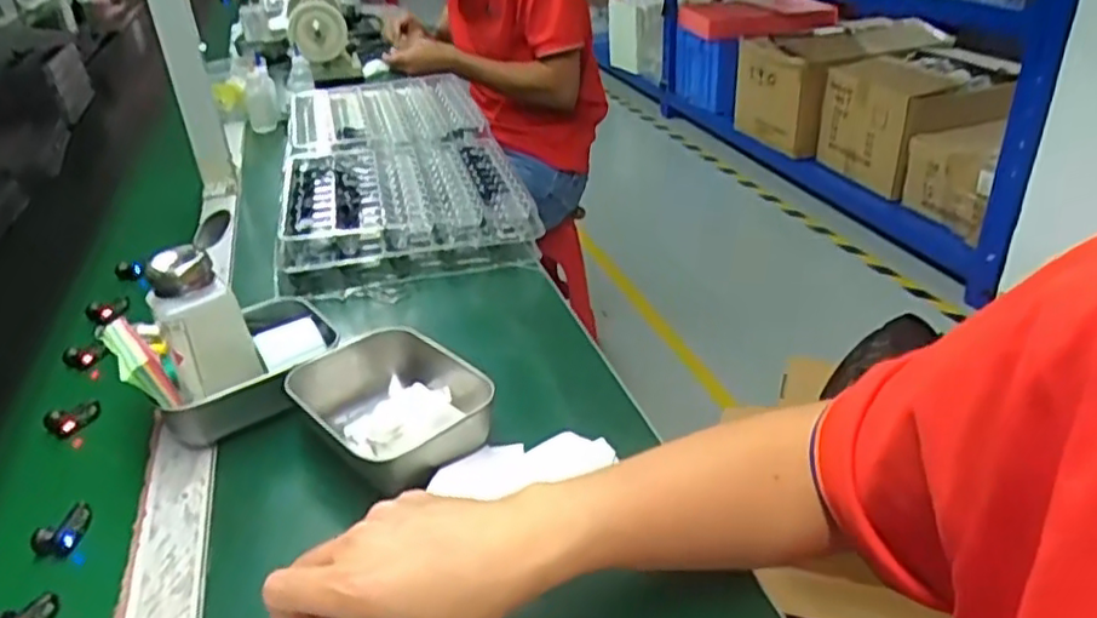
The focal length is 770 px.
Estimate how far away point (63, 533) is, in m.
0.476
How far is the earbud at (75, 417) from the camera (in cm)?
57.5
